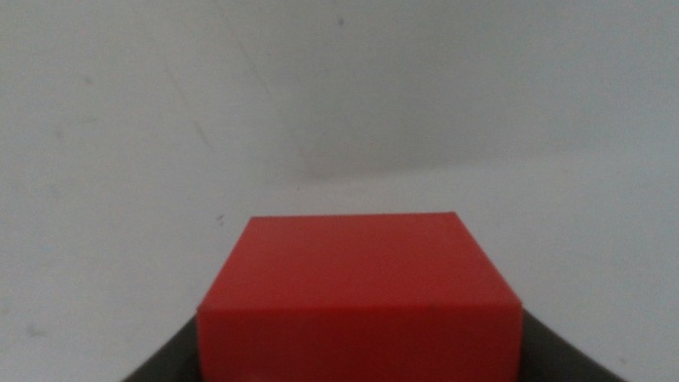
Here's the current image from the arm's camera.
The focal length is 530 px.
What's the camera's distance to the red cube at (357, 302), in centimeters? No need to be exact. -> Close to 9 cm.
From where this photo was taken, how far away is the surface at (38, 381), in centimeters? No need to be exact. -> Close to 19 cm.
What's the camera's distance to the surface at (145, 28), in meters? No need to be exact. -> Around 0.17 m.
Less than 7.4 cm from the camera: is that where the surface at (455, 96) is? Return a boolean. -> false
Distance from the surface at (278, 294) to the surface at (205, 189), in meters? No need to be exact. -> Somewhere around 0.09 m.
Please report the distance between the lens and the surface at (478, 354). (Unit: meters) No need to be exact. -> That's 0.09 m.
